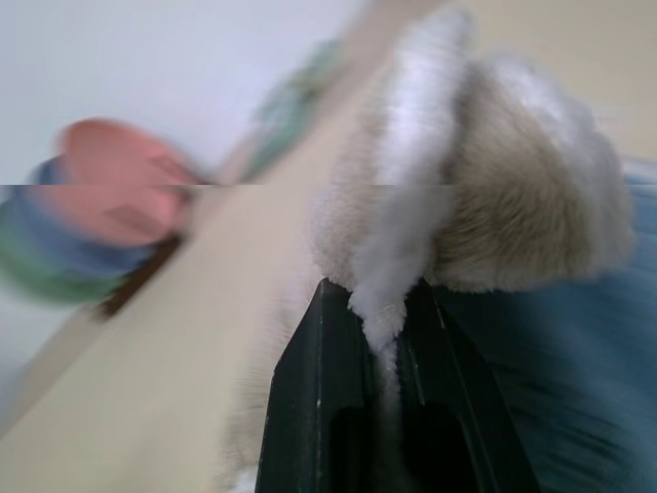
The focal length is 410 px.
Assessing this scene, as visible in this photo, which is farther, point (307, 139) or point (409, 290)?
point (307, 139)

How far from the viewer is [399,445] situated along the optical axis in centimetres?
6.2

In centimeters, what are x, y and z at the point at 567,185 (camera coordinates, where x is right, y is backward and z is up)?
(4.1, -6.7, 1.0)

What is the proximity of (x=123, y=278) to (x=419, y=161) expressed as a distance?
59.6 cm

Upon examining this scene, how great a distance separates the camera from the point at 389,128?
68 mm

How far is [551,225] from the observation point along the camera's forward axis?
0.067 m

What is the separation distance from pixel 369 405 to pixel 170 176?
637 mm

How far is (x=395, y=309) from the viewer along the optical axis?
66mm

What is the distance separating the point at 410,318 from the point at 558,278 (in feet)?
0.086

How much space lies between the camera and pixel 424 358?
6.1cm

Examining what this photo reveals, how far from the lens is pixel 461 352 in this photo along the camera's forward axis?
6.3cm

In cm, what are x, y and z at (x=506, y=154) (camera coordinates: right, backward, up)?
(3.2, -6.9, 1.6)

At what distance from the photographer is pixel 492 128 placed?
7.1 cm

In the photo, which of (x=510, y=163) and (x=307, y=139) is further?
(x=307, y=139)

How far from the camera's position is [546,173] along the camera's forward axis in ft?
0.222

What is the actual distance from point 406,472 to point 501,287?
0.035 metres

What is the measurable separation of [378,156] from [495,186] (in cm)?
2.1

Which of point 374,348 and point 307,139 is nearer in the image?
point 374,348

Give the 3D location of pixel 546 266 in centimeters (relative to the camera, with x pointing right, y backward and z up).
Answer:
(3.8, -6.8, -0.3)

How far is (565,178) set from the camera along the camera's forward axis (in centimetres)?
6.7

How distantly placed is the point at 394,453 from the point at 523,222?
43mm
